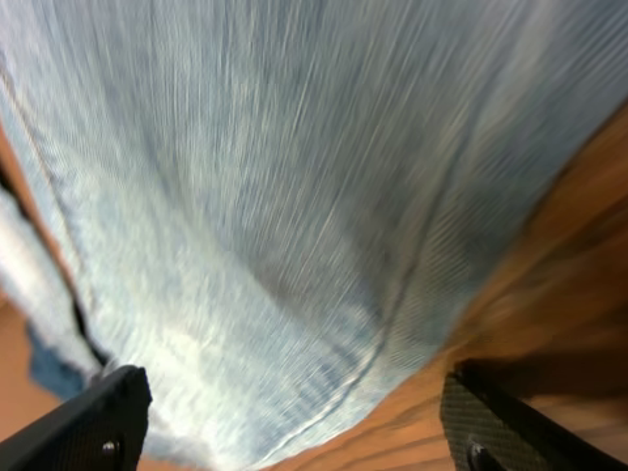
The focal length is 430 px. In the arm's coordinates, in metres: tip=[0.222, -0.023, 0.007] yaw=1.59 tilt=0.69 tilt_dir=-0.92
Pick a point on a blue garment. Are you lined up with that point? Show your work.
Blue garment: at (293, 156)
Spot straight below the gripper: (347, 315)
Gap right in the picture ≈ -0.016 m
Gap up in the picture ≈ 0.042 m
Picture right, in the arm's axes = (cos(yaw), sin(yaw)) = (cos(1.59), sin(1.59)) = (-0.019, 1.000)
Picture up, in the arm's axes = (-sin(yaw), cos(yaw)) = (-1.000, -0.019)
Move = gap right × picture right + gap up × picture up = -0.016 × (-0.019, 1.000) + 0.042 × (-1.000, -0.019) = (-0.042, -0.017) m
New position = tip + move = (0.222, -0.023) + (-0.042, -0.017) = (0.180, -0.040) m
Distance to move = √((-0.042)² + (-0.017)²) = 0.045 m
Lined up (within 0.02 m)? 0.045 ≥ 0.02, so no
